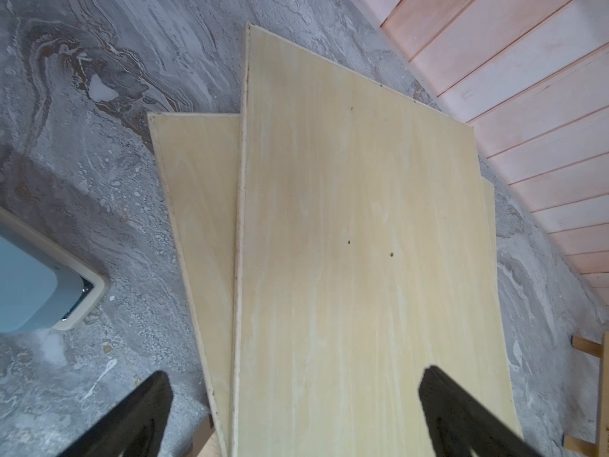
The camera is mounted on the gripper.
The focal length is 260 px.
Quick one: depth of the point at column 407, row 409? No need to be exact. ~8 inches.
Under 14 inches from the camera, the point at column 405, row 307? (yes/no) Yes.
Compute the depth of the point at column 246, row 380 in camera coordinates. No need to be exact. ~6 inches.
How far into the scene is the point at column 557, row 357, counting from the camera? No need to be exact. ~17 inches.
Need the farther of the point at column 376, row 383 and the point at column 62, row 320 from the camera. The point at column 376, row 383.
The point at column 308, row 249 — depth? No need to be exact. ~8 inches.
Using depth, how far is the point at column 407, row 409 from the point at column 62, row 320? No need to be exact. ~10 inches.
